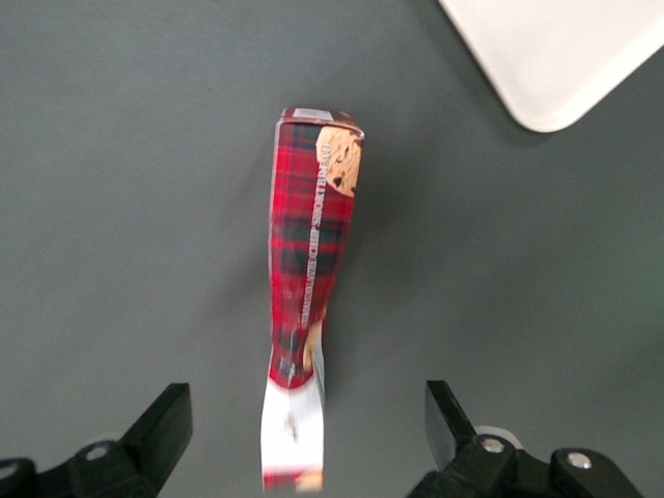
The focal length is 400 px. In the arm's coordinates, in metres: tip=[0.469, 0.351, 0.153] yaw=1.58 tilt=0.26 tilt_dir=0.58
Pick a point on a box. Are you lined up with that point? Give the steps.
Box: pixel (309, 259)
Going straight down, the gripper lands at: (293, 288)
Offset right in the picture: about 0.010 m
Offset up in the picture: about 0.020 m
Picture right, in the arm's axes = (cos(yaw), sin(yaw)) = (cos(1.58), sin(1.58)) = (-0.009, 1.000)
Picture up, in the arm's axes = (-sin(yaw), cos(yaw)) = (-1.000, -0.009)
Move = offset right * picture right + offset up * picture up = 0.010 * (-0.009, 1.000) + 0.020 * (-1.000, -0.009) = (-0.020, 0.010) m
Goal = tip + move = (0.469, 0.351) + (-0.020, 0.010) = (0.449, 0.361) m
Length of the move = sqrt((-0.020)^2 + 0.010^2) = 0.022 m
Lined up (within 0.02 m)? 0.022 >= 0.02, so no
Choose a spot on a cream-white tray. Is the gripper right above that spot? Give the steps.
Cream-white tray: pixel (559, 51)
Going straight down, the gripper lands at: (293, 288)
Offset right in the picture: about 0.189 m
Offset up in the picture: about 0.134 m
Picture right, in the arm's axes = (cos(yaw), sin(yaw)) = (cos(1.58), sin(1.58)) = (-0.009, 1.000)
Picture up, in the arm's axes = (-sin(yaw), cos(yaw)) = (-1.000, -0.009)
Move = offset right * picture right + offset up * picture up = 0.189 * (-0.009, 1.000) + 0.134 * (-1.000, -0.009) = (-0.136, 0.188) m
Goal = tip + move = (0.469, 0.351) + (-0.136, 0.188) = (0.333, 0.539) m
Length of the move = sqrt((-0.136)^2 + 0.188^2) = 0.232 m
Lined up (within 0.02 m)? 0.232 >= 0.02, so no
